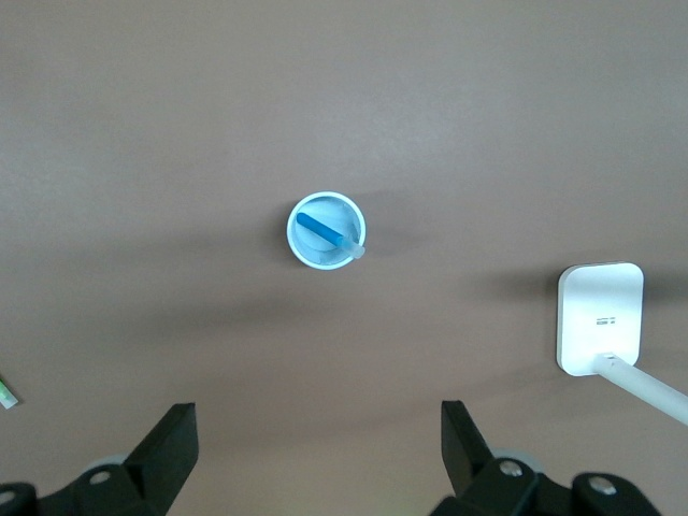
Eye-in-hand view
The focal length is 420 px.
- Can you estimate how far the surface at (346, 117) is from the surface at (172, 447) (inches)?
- 19.1 inches.
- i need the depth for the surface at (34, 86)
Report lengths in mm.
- 517 millimetres.
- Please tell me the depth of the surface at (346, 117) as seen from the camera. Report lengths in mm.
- 544 millimetres.
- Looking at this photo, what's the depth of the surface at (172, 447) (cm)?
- 12.9 centimetres.
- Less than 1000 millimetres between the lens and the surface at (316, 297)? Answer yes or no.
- Yes.
